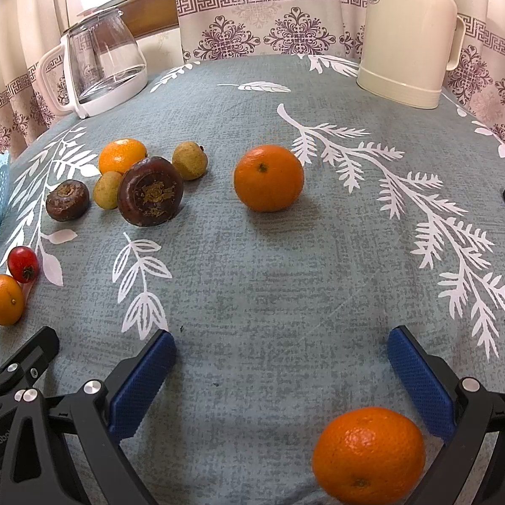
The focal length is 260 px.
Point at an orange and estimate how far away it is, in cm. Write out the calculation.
Location: (267, 175)
Edges: (233, 178), (303, 178)
Span in pixels = 303 - 233 = 70 px
Actual span: about 4.0 cm
Depth = focal length * actual span / span in pixels = 260 * 4.0 / 70 = 14.9 cm
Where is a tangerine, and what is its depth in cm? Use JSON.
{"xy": [122, 154], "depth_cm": 16.1}
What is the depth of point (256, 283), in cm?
12.5
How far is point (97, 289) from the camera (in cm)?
12.3
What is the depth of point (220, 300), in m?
0.120
